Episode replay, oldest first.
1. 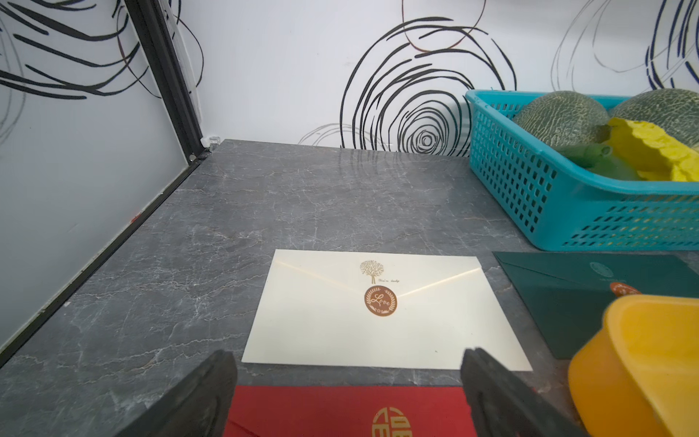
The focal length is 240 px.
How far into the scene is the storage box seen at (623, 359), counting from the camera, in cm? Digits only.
13.4

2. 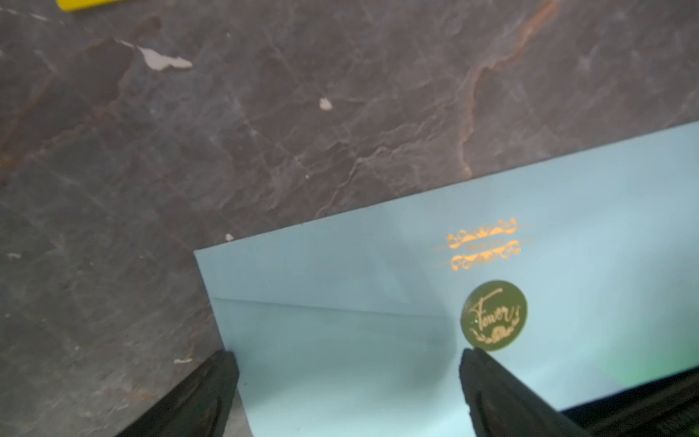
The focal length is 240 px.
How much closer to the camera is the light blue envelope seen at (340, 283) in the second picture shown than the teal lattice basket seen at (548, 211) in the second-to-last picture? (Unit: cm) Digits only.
15.7

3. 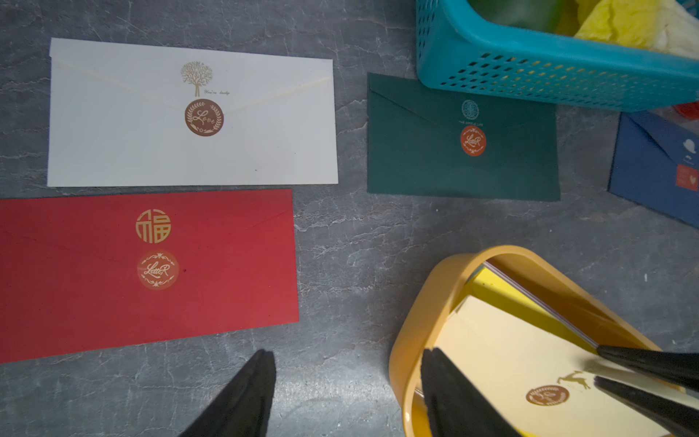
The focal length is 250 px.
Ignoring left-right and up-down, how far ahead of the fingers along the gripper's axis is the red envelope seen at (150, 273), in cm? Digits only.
9.4

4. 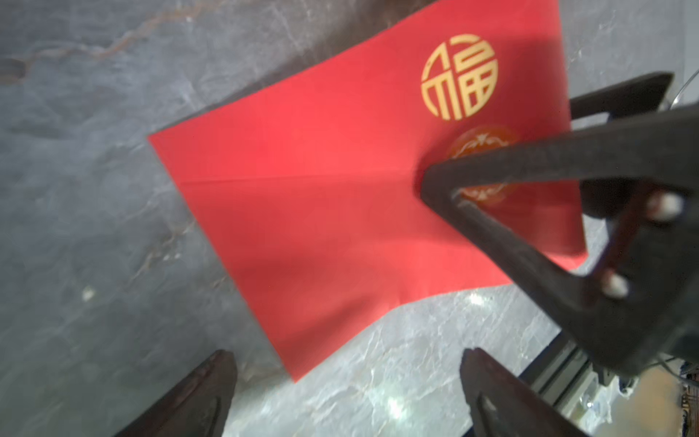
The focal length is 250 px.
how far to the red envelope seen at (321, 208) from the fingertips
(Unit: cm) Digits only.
5.9

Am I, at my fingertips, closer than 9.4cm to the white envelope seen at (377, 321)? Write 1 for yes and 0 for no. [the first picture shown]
0

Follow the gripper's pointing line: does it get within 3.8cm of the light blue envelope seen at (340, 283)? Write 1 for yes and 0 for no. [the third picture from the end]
1

